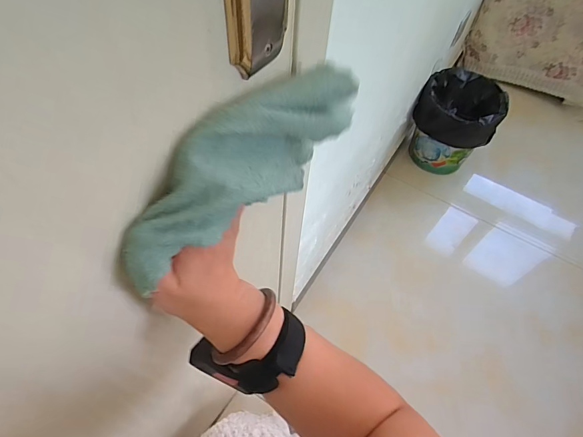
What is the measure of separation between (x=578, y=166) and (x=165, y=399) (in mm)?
1615

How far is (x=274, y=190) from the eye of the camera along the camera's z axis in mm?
274

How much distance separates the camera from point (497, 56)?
147.0 cm

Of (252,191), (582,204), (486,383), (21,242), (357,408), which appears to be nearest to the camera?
(252,191)

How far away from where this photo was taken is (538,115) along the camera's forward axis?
4.903 ft

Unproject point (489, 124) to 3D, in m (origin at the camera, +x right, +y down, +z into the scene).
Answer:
(0.544, -0.257, 1.028)

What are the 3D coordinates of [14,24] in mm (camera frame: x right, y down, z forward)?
(-276, -193, 373)

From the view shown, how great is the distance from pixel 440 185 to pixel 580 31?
69.4 cm

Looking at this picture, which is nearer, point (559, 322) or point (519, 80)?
point (559, 322)

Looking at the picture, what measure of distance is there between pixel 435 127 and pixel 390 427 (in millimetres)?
994

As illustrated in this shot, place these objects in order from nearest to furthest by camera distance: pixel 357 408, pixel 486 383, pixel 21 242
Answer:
pixel 357 408 → pixel 21 242 → pixel 486 383

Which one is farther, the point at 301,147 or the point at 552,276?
the point at 552,276

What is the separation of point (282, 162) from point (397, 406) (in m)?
0.229

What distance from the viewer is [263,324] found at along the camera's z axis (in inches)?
11.48

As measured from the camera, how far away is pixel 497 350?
0.886m

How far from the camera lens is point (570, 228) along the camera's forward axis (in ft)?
4.433

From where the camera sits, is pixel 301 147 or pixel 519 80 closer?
pixel 301 147

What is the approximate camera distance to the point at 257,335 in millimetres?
288

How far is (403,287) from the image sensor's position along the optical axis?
3.312 feet

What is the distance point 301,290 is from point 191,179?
0.758 meters

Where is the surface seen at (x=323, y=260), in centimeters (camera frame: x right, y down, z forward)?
(8.7, 11.6, 102.6)

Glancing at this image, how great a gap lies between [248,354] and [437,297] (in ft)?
2.614

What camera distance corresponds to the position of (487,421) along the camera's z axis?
2.777 feet
